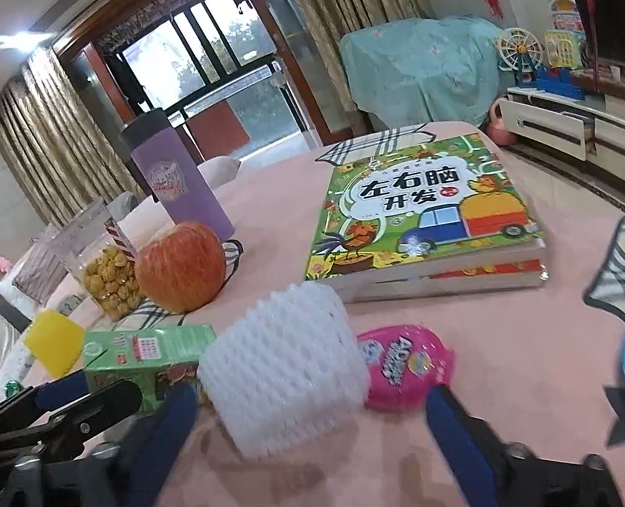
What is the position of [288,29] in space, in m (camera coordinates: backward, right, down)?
(-2.005, -0.176, -1.761)

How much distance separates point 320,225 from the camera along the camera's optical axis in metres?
0.25

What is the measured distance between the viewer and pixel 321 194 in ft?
1.23

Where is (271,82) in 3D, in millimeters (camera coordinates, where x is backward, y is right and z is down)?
(-3295, -457, -2026)

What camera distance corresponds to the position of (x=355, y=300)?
0.20 metres

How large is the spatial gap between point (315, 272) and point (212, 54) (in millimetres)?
3881

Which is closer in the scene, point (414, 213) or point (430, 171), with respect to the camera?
point (414, 213)

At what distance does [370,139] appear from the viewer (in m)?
0.47

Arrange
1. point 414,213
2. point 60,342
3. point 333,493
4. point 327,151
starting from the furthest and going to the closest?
point 327,151 > point 60,342 > point 414,213 > point 333,493

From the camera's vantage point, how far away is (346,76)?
6.608 ft

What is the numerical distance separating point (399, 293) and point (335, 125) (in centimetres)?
248.2

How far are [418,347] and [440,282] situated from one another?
0.172 feet

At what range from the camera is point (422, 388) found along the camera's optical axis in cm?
12.6

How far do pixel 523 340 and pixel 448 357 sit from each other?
44mm

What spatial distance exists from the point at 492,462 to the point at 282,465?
0.11 m

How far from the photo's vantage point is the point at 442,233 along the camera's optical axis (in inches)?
7.38

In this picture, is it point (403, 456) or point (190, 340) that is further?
point (190, 340)

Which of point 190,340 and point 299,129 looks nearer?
point 190,340

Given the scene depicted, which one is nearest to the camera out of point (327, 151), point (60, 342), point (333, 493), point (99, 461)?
point (99, 461)

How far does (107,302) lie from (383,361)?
36.3 centimetres

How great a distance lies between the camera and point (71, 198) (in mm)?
2037

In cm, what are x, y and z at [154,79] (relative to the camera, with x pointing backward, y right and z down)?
(-298.8, -182.5, -214.1)

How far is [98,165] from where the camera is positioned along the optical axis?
199.8 cm
